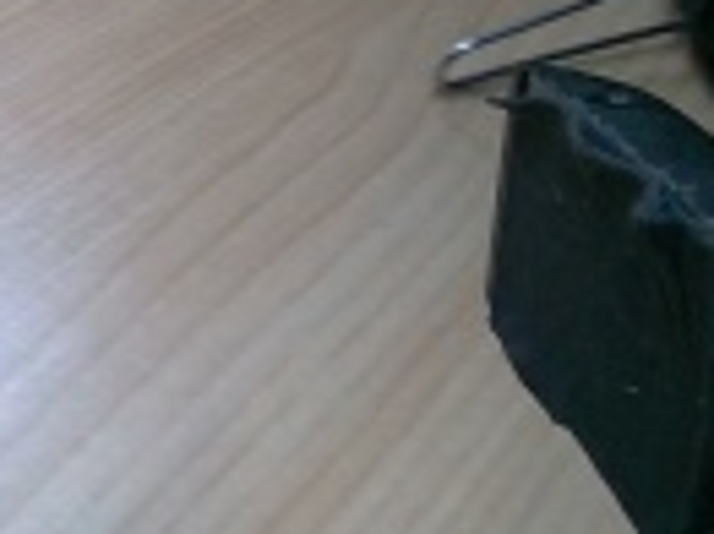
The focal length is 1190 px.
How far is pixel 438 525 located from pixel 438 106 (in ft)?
0.294

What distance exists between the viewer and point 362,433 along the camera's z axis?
21.0 centimetres

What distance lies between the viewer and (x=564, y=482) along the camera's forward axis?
0.725ft

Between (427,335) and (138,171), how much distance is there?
0.060 meters

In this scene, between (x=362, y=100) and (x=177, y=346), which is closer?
(x=177, y=346)

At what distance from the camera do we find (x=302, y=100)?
0.242 meters

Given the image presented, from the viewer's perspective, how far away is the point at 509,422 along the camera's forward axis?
223 mm

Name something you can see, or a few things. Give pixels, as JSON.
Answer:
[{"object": "thin wire stand", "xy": [585, 24]}]

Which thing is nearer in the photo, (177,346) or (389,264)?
(177,346)

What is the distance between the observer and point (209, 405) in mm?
202

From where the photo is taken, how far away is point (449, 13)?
270mm

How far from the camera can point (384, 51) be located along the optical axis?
0.257m

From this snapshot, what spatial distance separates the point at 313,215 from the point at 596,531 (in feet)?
0.237

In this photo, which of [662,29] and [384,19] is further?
[662,29]

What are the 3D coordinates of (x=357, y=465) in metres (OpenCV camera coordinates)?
(-0.001, 0.033, 0.207)

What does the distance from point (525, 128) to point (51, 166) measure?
0.420 feet

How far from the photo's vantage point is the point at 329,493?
0.203 m

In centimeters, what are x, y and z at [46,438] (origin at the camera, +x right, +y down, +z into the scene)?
(-5.0, 2.8, 18.7)
